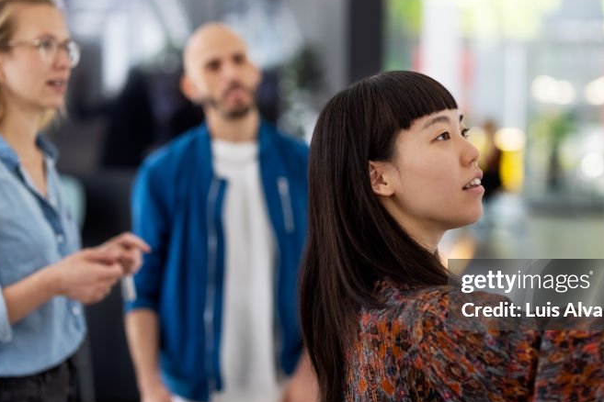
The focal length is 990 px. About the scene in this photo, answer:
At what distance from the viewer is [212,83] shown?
116 inches

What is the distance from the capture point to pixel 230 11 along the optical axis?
5.23 meters

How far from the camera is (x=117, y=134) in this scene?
5379mm

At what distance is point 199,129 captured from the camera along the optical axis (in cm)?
293

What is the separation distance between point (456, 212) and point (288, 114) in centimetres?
390

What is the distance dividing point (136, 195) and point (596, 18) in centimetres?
1246

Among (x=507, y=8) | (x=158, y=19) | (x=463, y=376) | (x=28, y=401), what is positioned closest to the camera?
(x=463, y=376)

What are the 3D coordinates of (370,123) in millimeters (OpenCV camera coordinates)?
(95, -107, 1358)

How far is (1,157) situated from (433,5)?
12356 millimetres

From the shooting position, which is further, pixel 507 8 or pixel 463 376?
pixel 507 8

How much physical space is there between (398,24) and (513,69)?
1889mm

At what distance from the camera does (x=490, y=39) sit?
14.2 metres

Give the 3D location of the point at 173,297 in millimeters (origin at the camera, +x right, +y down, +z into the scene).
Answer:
(-355, 268, 2761)

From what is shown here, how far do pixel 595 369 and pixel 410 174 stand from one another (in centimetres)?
39

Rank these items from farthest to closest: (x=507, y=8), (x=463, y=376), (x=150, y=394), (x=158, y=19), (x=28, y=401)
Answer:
1. (x=507, y=8)
2. (x=158, y=19)
3. (x=150, y=394)
4. (x=28, y=401)
5. (x=463, y=376)

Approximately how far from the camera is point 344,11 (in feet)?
16.8

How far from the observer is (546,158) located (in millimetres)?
14220

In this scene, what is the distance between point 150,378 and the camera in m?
2.75

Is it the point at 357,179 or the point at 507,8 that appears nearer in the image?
the point at 357,179

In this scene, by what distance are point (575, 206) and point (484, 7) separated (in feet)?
10.4

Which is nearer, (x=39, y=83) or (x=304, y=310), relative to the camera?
(x=304, y=310)

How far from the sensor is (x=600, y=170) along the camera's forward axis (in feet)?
46.5

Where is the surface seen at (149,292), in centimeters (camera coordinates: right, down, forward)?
(-43, 26, 280)
